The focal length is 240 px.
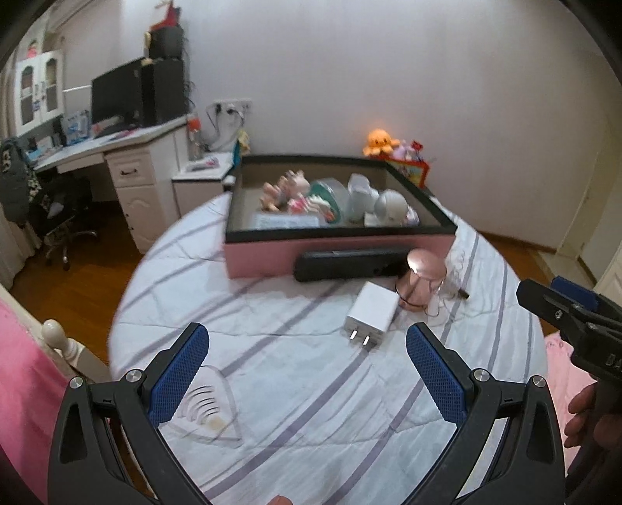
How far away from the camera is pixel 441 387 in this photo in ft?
0.224

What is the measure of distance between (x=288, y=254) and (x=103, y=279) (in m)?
1.446

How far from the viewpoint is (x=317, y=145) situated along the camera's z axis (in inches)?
52.69

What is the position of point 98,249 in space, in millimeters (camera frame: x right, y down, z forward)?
(-1460, -43, 1230)

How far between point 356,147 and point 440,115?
0.611 metres

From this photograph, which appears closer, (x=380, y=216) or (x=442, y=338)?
(x=442, y=338)

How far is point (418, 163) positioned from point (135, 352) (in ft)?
4.608

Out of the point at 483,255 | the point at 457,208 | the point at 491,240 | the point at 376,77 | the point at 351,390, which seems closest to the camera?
the point at 351,390

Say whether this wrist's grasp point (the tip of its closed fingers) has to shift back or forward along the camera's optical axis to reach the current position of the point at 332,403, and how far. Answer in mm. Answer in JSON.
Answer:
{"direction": "forward", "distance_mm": 25}

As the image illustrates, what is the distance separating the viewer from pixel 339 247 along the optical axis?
0.242 m

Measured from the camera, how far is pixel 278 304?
0.225 meters

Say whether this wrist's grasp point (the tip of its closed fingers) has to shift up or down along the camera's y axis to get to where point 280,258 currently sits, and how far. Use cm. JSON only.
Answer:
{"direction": "up", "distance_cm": 3.2}

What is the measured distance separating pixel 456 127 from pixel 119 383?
175.0cm

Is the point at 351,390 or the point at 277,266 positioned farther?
the point at 277,266

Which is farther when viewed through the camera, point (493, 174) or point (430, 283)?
point (493, 174)

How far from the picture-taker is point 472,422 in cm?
4.1

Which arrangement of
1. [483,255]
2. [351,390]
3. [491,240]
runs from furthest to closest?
[491,240], [483,255], [351,390]

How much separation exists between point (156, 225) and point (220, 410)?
1254 millimetres

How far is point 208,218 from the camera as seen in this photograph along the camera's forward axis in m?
0.329

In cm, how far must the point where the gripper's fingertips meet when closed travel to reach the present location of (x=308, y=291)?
11.1

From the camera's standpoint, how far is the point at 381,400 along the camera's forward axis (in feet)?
0.515

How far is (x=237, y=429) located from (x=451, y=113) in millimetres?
1717

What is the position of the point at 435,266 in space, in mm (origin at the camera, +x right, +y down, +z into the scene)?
(131, 11, 216)

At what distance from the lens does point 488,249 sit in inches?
12.84

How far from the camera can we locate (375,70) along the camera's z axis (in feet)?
3.320

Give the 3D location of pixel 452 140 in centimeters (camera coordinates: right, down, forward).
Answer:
(96.6, -75.6, 122.1)

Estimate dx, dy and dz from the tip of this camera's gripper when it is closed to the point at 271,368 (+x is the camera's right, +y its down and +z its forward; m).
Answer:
(-0.026, 0.056, 0.044)
